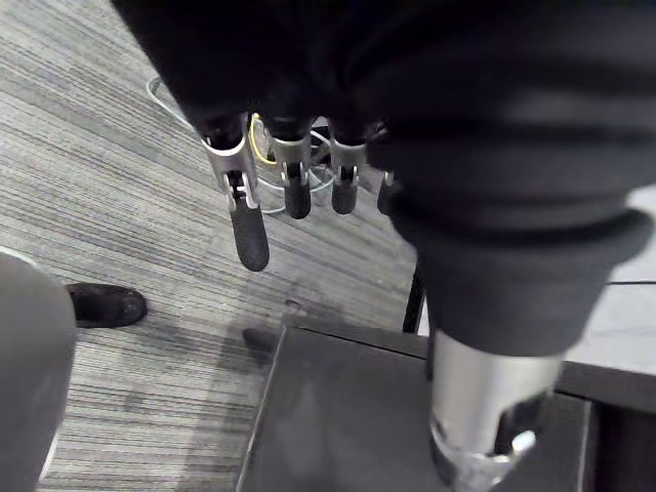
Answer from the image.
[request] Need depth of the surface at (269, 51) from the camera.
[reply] 3 inches
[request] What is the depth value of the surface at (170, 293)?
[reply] 22 inches
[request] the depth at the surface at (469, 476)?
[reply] 3 inches
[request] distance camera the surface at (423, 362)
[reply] 9 inches
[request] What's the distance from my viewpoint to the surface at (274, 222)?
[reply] 26 inches
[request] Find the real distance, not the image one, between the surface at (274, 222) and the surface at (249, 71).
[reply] 23 inches
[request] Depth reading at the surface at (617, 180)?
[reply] 2 inches
